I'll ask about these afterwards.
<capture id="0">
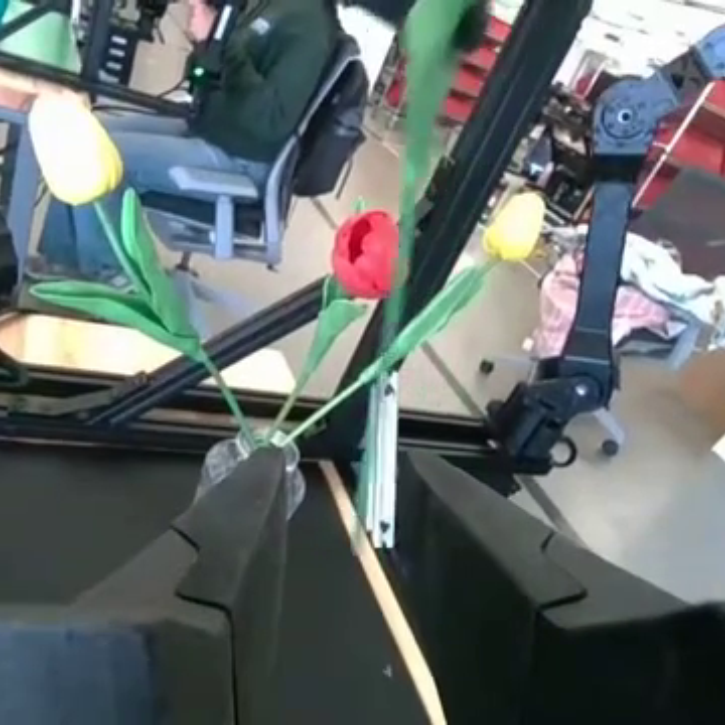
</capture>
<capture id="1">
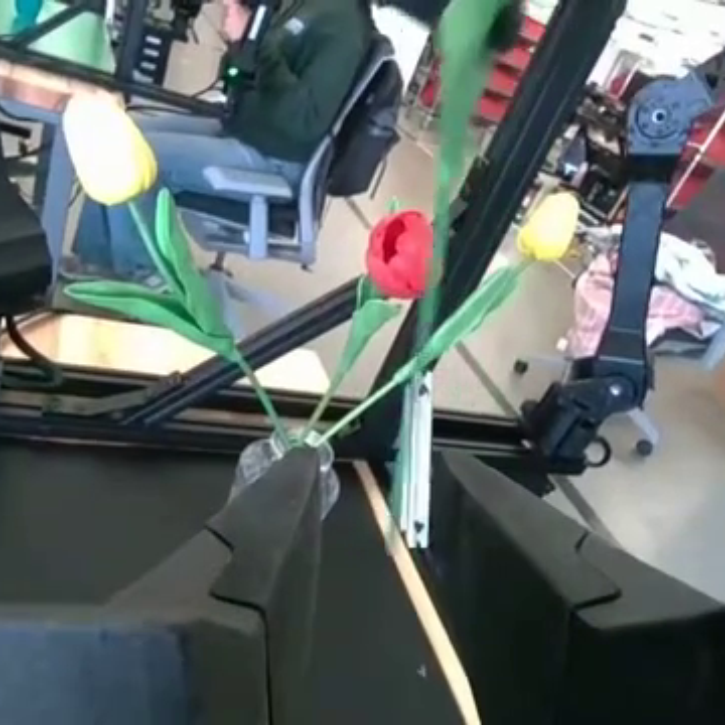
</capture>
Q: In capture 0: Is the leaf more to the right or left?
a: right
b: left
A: b
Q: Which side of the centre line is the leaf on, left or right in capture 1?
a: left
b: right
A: a
